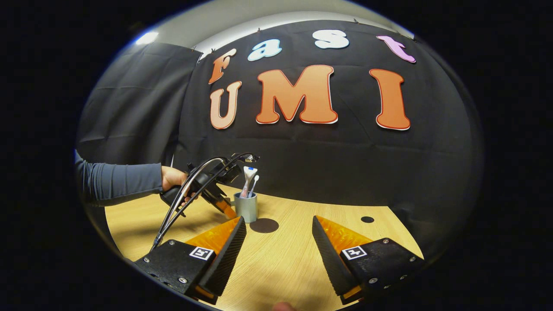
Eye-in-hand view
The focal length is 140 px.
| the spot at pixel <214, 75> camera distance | 27.9 inches |
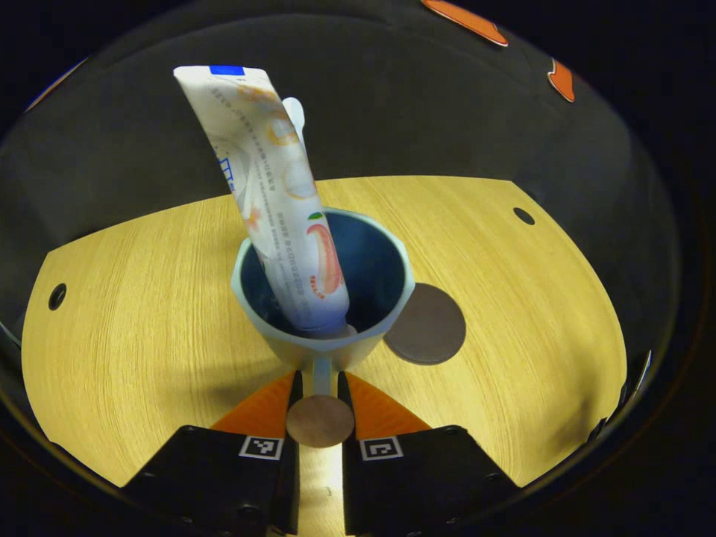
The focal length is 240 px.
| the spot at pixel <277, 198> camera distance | 3.4 inches |
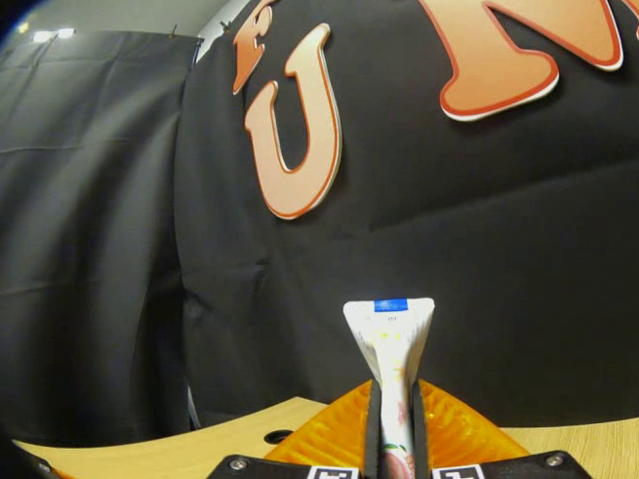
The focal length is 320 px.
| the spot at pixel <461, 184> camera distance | 10.1 inches |
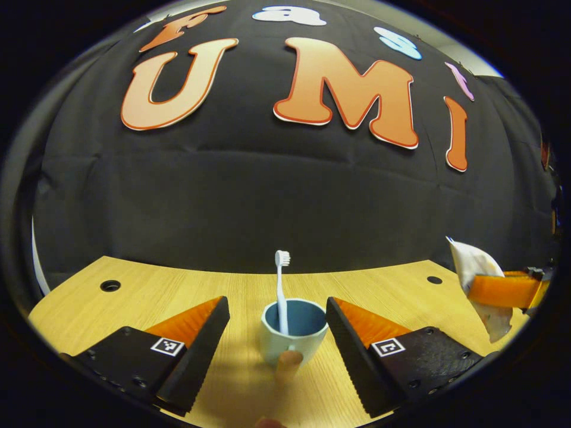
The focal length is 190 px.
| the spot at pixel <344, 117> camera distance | 13.9 inches |
